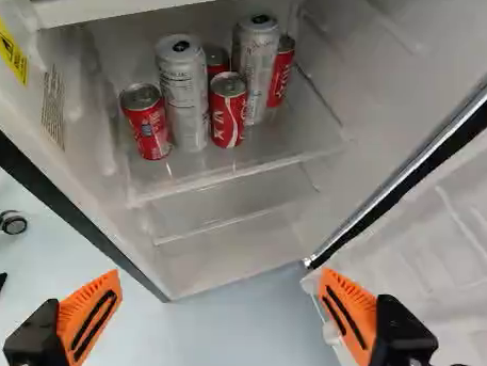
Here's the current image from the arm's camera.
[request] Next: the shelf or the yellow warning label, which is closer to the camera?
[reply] The yellow warning label, by the look of it.
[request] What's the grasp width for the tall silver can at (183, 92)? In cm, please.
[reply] Approximately 5.8 cm.
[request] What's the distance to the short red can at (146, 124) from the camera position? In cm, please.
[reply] I'd say 35.5 cm.
